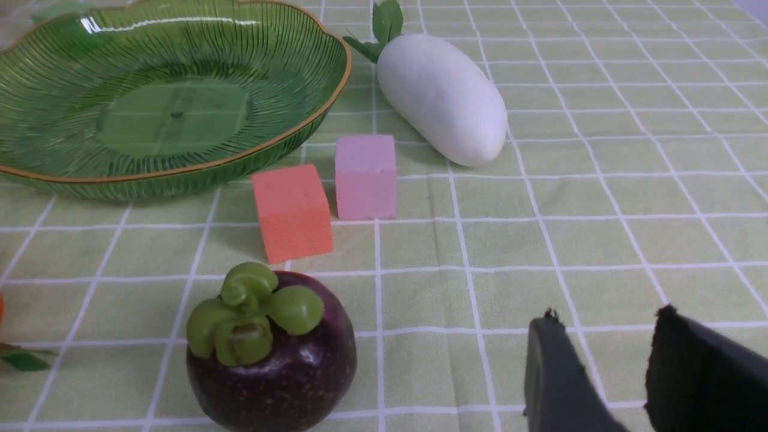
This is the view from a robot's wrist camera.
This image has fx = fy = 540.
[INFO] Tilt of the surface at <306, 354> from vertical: 45 degrees
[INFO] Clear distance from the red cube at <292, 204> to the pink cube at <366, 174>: 1.0 centimetres
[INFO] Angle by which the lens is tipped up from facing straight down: 47 degrees
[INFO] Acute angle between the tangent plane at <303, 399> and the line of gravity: 17 degrees
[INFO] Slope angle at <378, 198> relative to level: 89 degrees
